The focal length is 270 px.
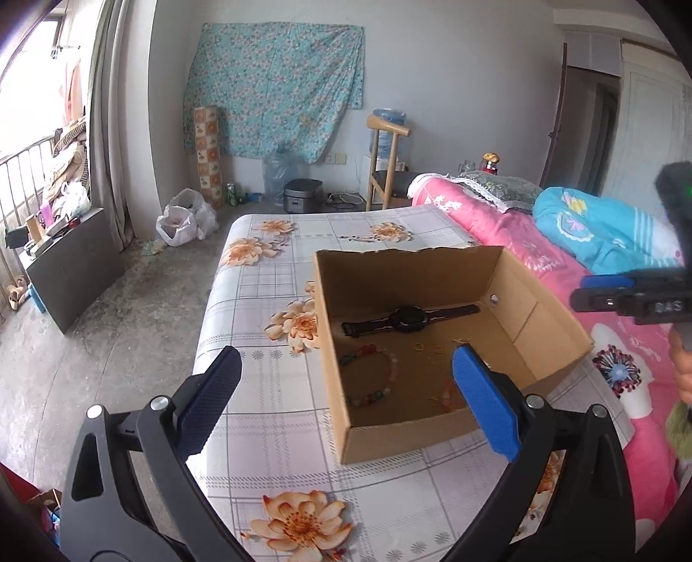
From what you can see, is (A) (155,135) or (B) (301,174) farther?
(B) (301,174)

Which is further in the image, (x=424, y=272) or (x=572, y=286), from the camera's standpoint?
(x=572, y=286)

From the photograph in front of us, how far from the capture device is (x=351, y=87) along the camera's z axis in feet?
5.403

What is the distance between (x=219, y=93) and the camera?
1444mm

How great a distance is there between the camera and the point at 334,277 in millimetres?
342

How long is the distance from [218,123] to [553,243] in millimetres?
2128

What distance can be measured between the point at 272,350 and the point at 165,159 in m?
1.704

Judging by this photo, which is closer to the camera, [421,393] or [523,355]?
[421,393]

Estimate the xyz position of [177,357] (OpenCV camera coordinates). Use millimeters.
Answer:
(-621, 300, 786)

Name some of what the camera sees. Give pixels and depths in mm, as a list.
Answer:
- bed [519, 234]: 620 mm
- table [268, 437]: 231 mm

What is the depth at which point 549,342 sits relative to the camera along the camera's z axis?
0.910ft

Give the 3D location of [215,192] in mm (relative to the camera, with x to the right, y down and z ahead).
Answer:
(-977, -614, 1719)

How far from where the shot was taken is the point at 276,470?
7.94 inches

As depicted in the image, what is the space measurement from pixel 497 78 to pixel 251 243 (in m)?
2.571

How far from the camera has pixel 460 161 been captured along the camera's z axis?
2111mm

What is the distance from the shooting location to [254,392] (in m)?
0.272

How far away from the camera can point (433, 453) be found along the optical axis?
0.744 ft

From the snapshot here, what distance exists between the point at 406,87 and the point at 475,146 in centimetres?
84.3
